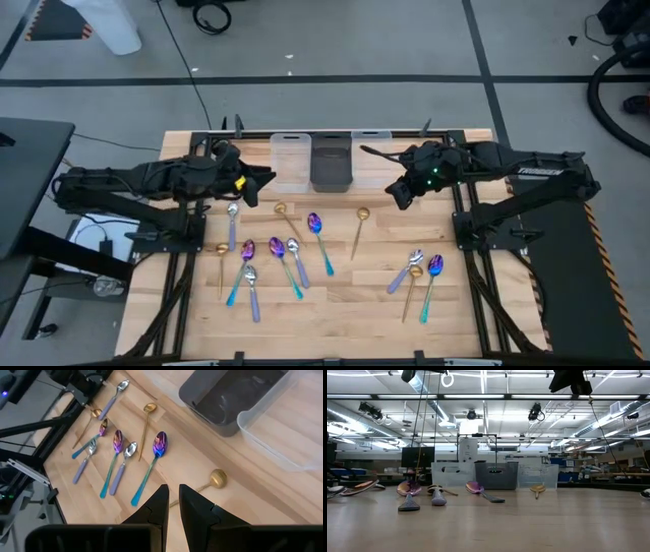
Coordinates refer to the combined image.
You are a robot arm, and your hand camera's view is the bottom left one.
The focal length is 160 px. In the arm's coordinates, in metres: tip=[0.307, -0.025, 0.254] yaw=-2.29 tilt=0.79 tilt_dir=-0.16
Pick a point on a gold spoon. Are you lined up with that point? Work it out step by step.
Gold spoon: at (217, 478)
Where the gripper would land if lowered straight down: (226, 503)
Gap right in the picture ≈ -0.010 m
Gap up in the picture ≈ 0.050 m
Picture right, in the arm's axes = (cos(yaw), sin(yaw)) = (cos(-2.29), sin(-2.29)) = (-0.659, -0.752)
Picture up, in the arm's axes = (-sin(yaw), cos(yaw)) = (0.752, -0.659)
Move = gap right * picture right + gap up * picture up = -0.010 * (-0.659, -0.752) + 0.050 * (0.752, -0.659) = (0.044, -0.025) m
New position = tip + move = (0.307, -0.025) + (0.044, -0.025) = (0.351, -0.050) m
Distance to move = sqrt(0.044^2 + (-0.025)^2) = 0.051 m
Lined up (within 0.02 m)? 0.051 >= 0.02, so no
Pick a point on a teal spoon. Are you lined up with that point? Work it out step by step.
Teal spoon: at (150, 467)
Where the gripper would land if lowered straight down: (226, 503)
Gap right in the picture ≈ -0.175 m
Gap up in the picture ≈ 0.094 m
Picture right, in the arm's axes = (cos(yaw), sin(yaw)) = (cos(-2.29), sin(-2.29)) = (-0.659, -0.752)
Picture up, in the arm's axes = (-sin(yaw), cos(yaw)) = (0.752, -0.659)
Move = gap right * picture right + gap up * picture up = -0.175 * (-0.659, -0.752) + 0.094 * (0.752, -0.659) = (0.186, 0.070) m
New position = tip + move = (0.307, -0.025) + (0.186, 0.070) = (0.493, 0.045) m
Distance to move = sqrt(0.186^2 + 0.070^2) = 0.199 m
Lined up (within 0.02 m)? 0.199 >= 0.02, so no
